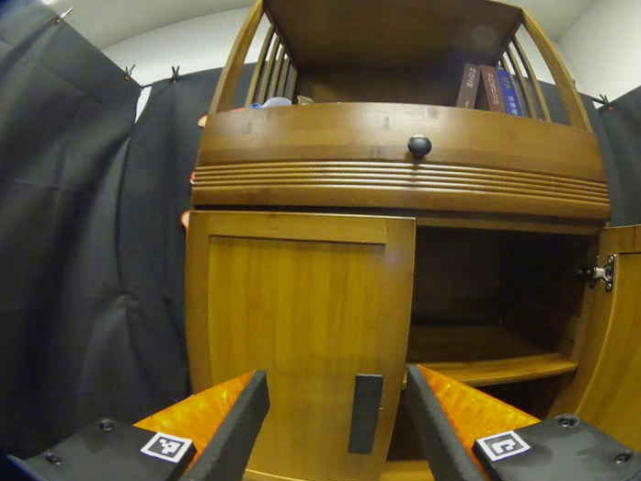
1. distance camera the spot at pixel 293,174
32.6 cm.
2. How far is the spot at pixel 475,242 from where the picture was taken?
63.1 cm.
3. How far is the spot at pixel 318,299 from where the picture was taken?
32.3 cm.
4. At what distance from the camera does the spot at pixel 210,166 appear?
35.0 cm.
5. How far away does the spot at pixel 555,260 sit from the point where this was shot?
37.6 cm.
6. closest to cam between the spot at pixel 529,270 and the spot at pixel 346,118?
The spot at pixel 346,118.
